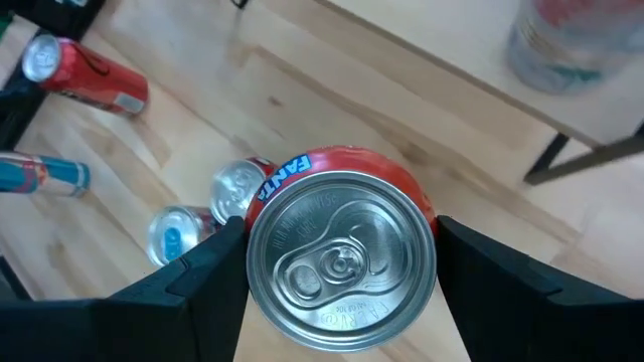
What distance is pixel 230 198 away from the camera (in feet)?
0.843

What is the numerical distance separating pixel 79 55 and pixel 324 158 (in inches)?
16.00

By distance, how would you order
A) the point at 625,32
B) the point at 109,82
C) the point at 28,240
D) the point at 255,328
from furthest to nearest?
1. the point at 28,240
2. the point at 109,82
3. the point at 255,328
4. the point at 625,32

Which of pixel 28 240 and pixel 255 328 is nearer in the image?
pixel 255 328

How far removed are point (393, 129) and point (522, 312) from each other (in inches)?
11.61

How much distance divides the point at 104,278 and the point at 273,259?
46.8 centimetres

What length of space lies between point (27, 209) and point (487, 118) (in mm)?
668

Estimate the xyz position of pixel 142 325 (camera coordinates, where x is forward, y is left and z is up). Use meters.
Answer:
(0.046, 0.025, -0.021)

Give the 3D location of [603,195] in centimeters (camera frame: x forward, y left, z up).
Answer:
(28.1, -24.4, -1.4)

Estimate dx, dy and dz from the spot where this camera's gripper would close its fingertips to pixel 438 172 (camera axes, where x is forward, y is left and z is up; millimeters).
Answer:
(218, -107, 25)

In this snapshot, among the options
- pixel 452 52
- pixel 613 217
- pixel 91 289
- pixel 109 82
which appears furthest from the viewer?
pixel 91 289

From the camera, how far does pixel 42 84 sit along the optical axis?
0.361 metres

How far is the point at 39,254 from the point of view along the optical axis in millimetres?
494

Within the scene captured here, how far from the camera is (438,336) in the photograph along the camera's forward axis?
0.308m

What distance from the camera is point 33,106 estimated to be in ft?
1.754

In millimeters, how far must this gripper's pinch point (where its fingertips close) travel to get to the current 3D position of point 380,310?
26

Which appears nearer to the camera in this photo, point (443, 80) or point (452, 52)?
point (452, 52)

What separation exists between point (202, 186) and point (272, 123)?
120mm

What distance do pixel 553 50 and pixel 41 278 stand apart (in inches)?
25.77

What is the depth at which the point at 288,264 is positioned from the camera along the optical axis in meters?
0.093

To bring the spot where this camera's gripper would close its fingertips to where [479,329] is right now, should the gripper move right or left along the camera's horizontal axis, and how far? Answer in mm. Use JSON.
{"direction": "right", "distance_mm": 28}

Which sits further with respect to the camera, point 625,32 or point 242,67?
point 242,67

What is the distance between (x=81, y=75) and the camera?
1.213ft

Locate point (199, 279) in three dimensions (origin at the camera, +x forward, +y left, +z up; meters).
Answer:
(0.066, 0.024, -0.020)

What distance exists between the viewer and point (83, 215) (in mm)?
475

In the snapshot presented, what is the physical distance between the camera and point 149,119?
458 millimetres

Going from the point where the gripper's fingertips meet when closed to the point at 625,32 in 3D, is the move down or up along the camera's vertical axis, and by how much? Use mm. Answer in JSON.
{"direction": "up", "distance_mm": 71}
